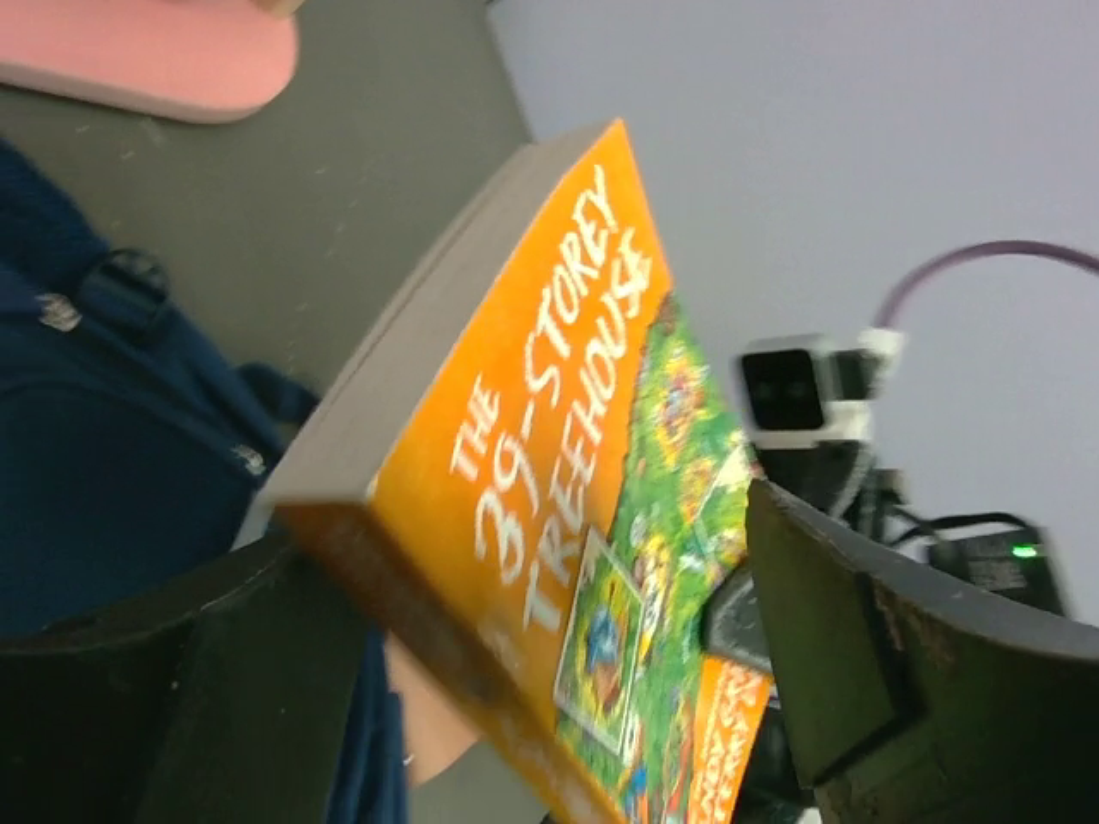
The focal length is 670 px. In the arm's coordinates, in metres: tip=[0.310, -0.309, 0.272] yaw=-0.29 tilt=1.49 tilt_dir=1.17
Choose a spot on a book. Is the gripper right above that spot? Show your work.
Book: pixel (517, 476)
Spot straight below the gripper: (562, 499)
Error right in the image ≈ -0.025 m
Error up in the image ≈ -0.007 m, after correcting for the viewing angle (in raw pixels, the point is above the landing spot)
Image right, in the arm's axes = (cos(yaw), sin(yaw)) = (cos(-0.29), sin(-0.29)) = (0.958, -0.286)
Image up, in the arm's axes = (-sin(yaw), cos(yaw)) = (0.286, 0.958)
Move = error right * image right + error up * image up = -0.025 * (0.958, -0.286) + (-0.007) * (0.286, 0.958) = (-0.026, 0.000) m
Target = tip + move = (0.310, -0.309) + (-0.026, 0.000) = (0.284, -0.309) m
Length of the move = sqrt((-0.026)^2 + 0.000^2) = 0.026 m
Lined up (within 0.02 m)? 0.026 >= 0.02, so no
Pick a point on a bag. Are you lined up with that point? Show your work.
Bag: pixel (139, 445)
Spot straight below the gripper: (562, 499)
Error right in the image ≈ -0.033 m
Error up in the image ≈ 0.057 m
Image right, in the arm's axes = (cos(yaw), sin(yaw)) = (cos(-0.29), sin(-0.29)) = (0.958, -0.286)
Image up, in the arm's axes = (-sin(yaw), cos(yaw)) = (0.286, 0.958)
Move = error right * image right + error up * image up = -0.033 * (0.958, -0.286) + 0.057 * (0.286, 0.958) = (-0.015, 0.064) m
Target = tip + move = (0.310, -0.309) + (-0.015, 0.064) = (0.295, -0.245) m
Length of the move = sqrt((-0.015)^2 + 0.064^2) = 0.066 m
Lined up (within 0.02 m)? 0.066 >= 0.02, so no
